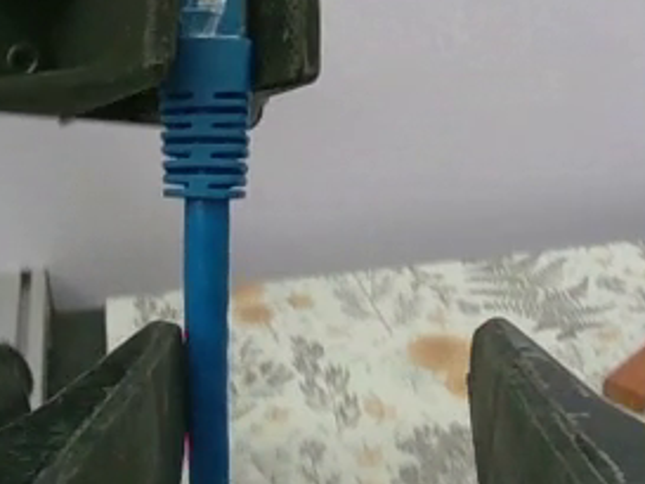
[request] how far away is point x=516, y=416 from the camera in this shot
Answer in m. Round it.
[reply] 0.11 metres.
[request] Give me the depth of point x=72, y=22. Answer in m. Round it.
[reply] 0.18 metres.
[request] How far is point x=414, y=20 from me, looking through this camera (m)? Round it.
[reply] 0.77 metres.
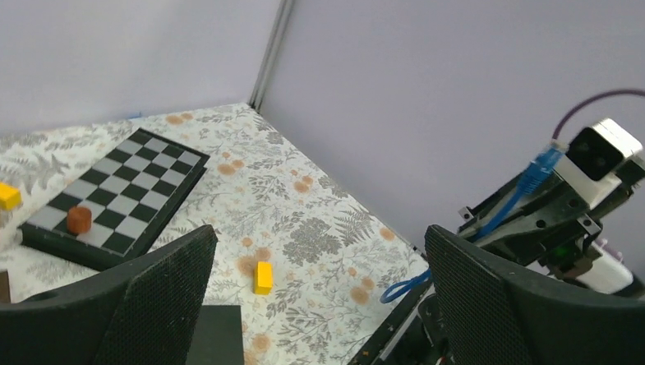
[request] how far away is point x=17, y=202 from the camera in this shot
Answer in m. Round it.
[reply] 0.55 metres.
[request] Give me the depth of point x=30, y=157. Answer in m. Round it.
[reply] 0.63 metres.
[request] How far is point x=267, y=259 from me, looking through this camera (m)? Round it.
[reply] 0.66 metres.
